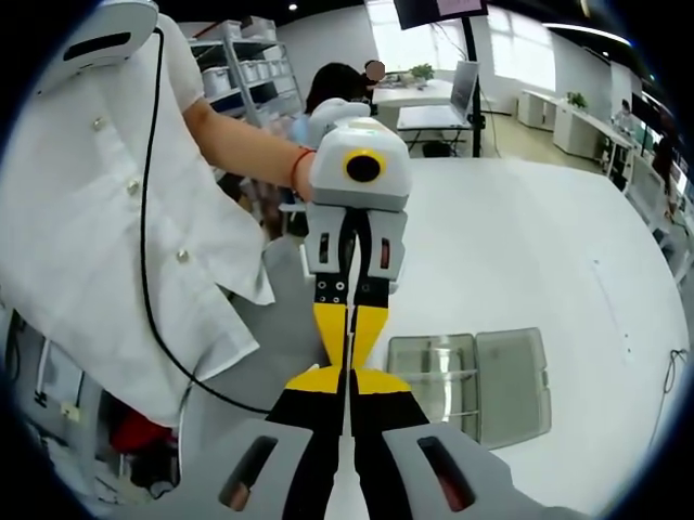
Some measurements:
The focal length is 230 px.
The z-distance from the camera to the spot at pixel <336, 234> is 167 mm.
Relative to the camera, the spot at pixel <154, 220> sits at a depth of 148 mm.
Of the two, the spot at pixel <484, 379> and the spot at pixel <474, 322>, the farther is the spot at pixel <474, 322>.
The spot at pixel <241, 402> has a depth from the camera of 201 mm.
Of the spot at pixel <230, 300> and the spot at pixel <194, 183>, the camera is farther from the spot at pixel <230, 300>.
